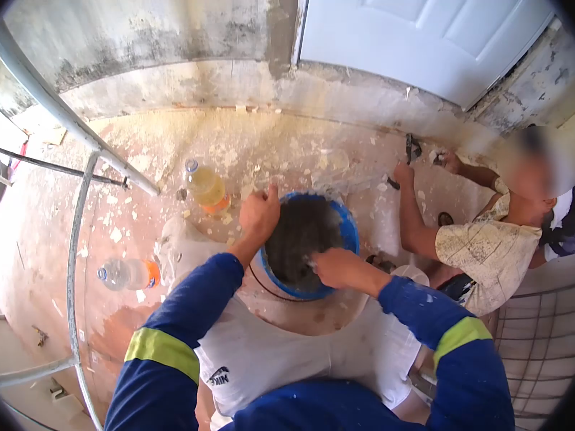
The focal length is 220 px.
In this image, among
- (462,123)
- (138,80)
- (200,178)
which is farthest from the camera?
(462,123)

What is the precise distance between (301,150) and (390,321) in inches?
28.14

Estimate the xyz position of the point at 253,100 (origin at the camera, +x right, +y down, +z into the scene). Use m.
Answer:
(-0.147, -0.500, 0.859)

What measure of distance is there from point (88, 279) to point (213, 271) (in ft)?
2.955

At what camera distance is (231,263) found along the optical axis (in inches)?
13.75

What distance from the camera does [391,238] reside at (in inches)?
32.87

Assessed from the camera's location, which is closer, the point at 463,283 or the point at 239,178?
the point at 463,283

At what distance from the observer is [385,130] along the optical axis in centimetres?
94.9

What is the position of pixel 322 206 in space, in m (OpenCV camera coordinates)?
(0.105, -0.027, 0.661)

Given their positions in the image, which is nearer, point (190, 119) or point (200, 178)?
point (200, 178)

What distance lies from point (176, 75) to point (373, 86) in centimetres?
80.2

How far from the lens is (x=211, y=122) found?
884 mm

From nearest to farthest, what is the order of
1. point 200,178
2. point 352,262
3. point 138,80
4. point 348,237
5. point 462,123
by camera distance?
point 352,262
point 200,178
point 348,237
point 138,80
point 462,123

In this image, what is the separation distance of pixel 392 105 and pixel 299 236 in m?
0.695

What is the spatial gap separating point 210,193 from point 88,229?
2.471 ft

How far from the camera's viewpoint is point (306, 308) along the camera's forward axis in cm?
74.0

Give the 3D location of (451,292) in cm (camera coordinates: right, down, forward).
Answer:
(45.3, 21.4, 45.7)

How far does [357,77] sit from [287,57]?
287 millimetres

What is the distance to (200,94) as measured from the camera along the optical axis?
31.68 inches

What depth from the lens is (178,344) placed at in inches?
8.55

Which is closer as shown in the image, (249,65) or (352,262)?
(352,262)

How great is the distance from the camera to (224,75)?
705mm

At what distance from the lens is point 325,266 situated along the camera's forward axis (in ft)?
1.500
